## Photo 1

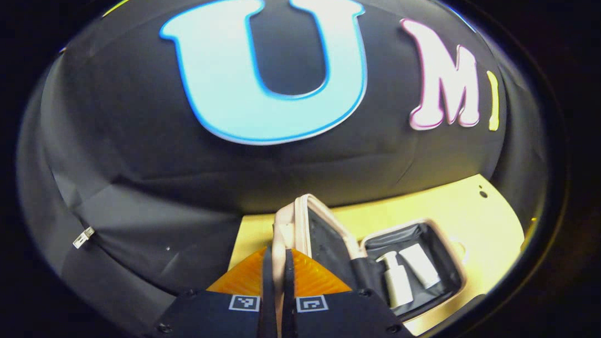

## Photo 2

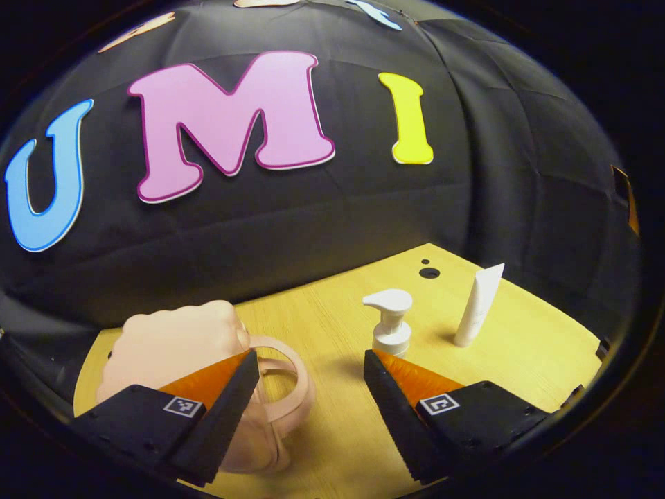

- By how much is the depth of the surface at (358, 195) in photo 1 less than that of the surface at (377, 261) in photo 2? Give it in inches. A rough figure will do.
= 6
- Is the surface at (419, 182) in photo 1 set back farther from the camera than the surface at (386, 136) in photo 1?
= Yes.
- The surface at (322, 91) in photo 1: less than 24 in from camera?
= Yes.
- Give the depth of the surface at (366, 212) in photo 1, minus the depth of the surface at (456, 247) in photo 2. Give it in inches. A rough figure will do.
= -9
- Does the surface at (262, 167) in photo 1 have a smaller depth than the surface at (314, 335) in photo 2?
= Yes.
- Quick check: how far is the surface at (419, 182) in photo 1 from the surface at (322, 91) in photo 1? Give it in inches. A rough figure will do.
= 19
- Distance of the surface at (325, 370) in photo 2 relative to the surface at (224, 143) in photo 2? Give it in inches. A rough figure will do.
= 18
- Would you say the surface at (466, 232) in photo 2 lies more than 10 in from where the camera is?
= Yes.
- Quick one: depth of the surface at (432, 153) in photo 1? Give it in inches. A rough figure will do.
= 15
